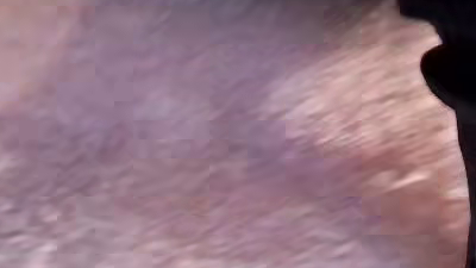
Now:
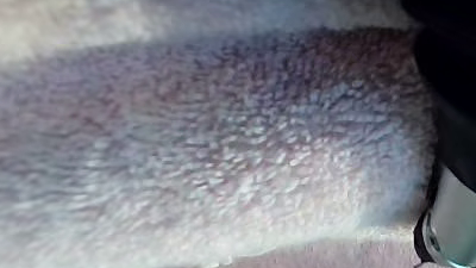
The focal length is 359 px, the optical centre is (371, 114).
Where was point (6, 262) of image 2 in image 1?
out of view
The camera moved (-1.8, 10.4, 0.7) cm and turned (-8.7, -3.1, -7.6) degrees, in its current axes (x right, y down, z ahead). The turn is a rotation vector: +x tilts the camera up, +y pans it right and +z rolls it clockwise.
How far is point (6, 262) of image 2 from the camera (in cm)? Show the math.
Match in image 1: out of view, so can't triangulate
Estimated depth ≈ 10.0 cm
